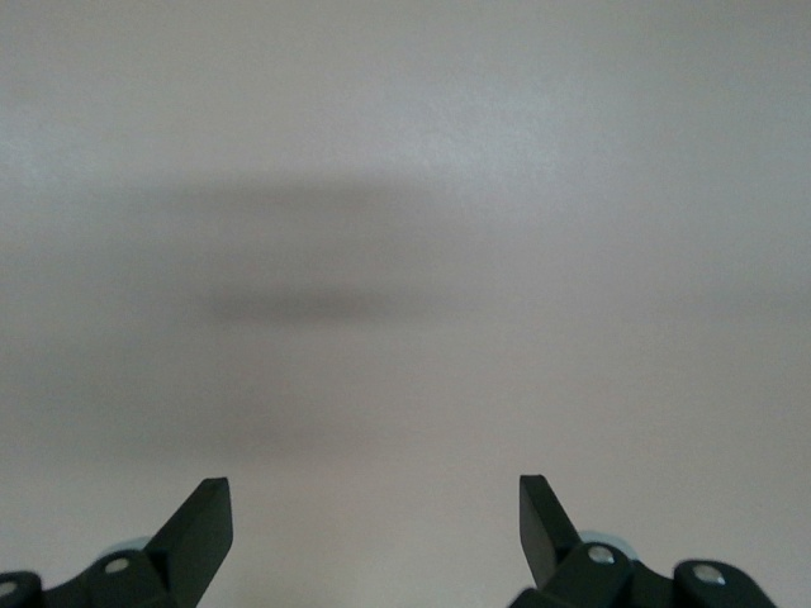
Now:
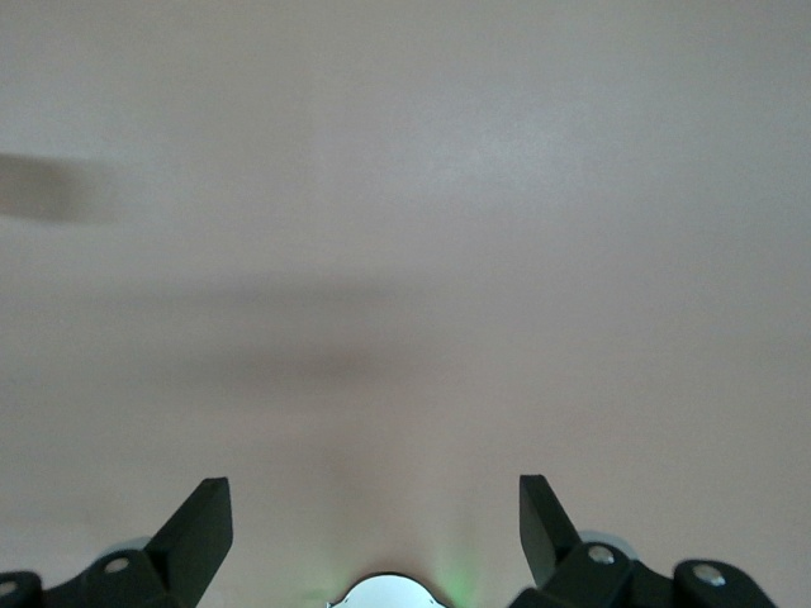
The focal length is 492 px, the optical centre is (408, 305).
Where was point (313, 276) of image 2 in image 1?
[212, 403]
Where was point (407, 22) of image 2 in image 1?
[316, 98]
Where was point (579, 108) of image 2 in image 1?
[537, 210]
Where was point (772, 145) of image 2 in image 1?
[767, 258]
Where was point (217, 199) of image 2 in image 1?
[85, 313]
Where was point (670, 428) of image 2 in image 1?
hidden
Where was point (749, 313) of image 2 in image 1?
[728, 444]
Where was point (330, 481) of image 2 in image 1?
out of view
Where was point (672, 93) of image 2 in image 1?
[651, 194]
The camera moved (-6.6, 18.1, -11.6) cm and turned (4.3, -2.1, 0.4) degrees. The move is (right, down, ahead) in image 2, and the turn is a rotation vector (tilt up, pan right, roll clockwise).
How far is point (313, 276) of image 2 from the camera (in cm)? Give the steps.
Match in image 1: (212, 403)
Lens distortion: small
With the camera's turn undone = (212, 403) rotated by (-4.3, 2.1, -0.4) degrees = (230, 442)
Parallax in y = 442 - 276 = 166 px
Pixels from centre = 442 - 305 = 137 px
Depth = (focal length * move down - pixels from centre * move ahead) / parallax = (492 * 18.1 - 137 * (-11.6)) / 166 = (8905.2 - (-1589.2)) / 166 = 10494.4 / 166 = 63.2 cm
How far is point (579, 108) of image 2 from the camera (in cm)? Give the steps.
Match in image 1: (537, 210)
Lens distortion: small
With the camera's turn undone = (537, 210) rotated by (-4.3, 2.1, -0.4) degrees = (554, 246)
Parallax in y = 246 - 108 = 138 px
Pixels from centre = 246 - 305 = -59 px
Depth = (focal length * move down - pixels from centre * move ahead) / parallax = (492 * 18.1 - (-59) * (-11.6)) / 138 = (8905.2 - 684.4) / 138 = 8220.8 / 138 = 59.6 cm
